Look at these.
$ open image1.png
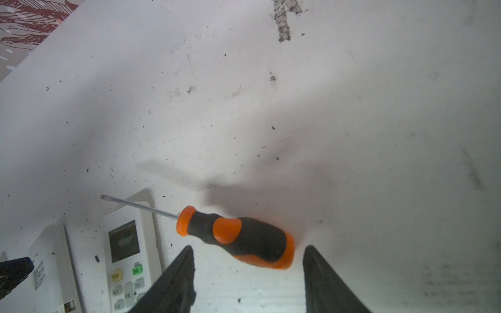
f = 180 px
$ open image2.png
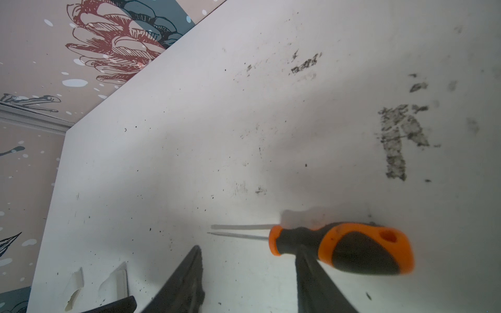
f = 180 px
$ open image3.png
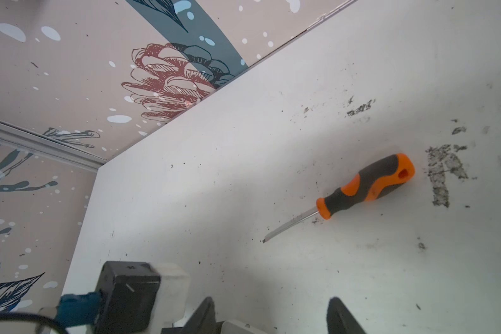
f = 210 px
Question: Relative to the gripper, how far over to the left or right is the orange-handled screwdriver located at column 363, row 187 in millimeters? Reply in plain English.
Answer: That's 74 millimeters right.

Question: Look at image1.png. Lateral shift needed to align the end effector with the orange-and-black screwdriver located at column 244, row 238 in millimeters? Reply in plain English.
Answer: Maybe 2 millimeters left.

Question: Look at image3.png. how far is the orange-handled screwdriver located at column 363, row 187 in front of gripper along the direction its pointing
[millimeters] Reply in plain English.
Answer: That'd be 88 millimeters.

